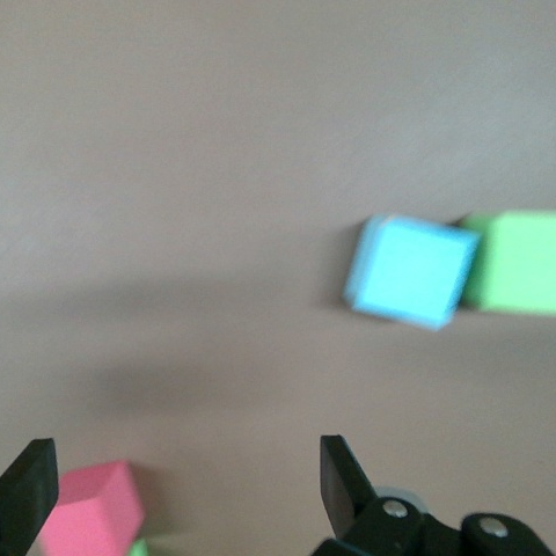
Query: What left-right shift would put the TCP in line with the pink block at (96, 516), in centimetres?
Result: left by 8.2 cm
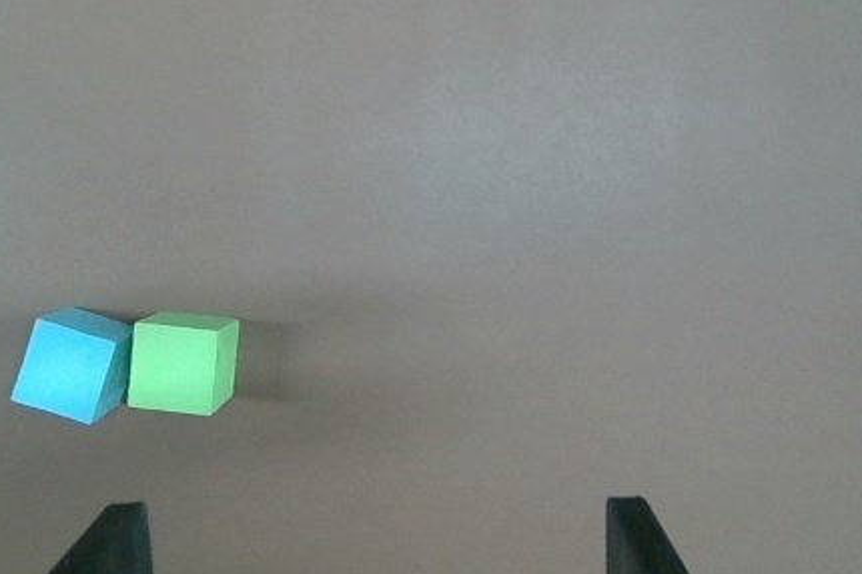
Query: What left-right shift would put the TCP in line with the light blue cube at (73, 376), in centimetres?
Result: left by 23.6 cm
